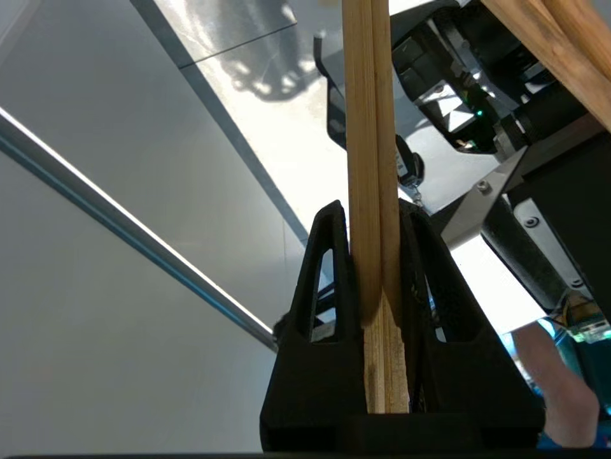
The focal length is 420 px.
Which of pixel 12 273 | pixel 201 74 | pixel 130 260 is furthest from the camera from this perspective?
pixel 201 74

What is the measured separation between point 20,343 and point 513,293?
0.390 m

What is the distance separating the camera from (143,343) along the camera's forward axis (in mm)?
415

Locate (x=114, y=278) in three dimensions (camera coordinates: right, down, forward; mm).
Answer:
(-182, 48, 411)

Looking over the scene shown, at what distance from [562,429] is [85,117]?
3.724ft

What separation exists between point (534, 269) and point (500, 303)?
0.144ft

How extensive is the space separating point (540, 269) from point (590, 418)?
861mm

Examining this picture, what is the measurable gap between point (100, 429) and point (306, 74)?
67.0 cm

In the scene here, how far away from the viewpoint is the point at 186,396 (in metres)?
0.445

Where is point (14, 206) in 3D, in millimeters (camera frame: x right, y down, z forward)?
(-229, -18, 343)

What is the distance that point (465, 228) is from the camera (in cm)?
32.9

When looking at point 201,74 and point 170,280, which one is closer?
point 170,280

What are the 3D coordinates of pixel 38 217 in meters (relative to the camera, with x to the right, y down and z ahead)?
(-0.220, -0.009, 0.358)

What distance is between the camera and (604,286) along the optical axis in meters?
0.217

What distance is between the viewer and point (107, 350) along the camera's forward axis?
371 mm

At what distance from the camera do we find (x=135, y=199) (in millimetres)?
487

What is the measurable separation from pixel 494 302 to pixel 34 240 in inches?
15.52

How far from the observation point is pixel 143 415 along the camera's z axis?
14.99 inches

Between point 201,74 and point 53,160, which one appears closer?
point 53,160

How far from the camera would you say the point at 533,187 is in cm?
29.8

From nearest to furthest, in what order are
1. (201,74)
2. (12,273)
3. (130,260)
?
(12,273), (130,260), (201,74)

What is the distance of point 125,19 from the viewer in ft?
1.995

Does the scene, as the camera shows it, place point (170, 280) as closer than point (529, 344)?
Yes
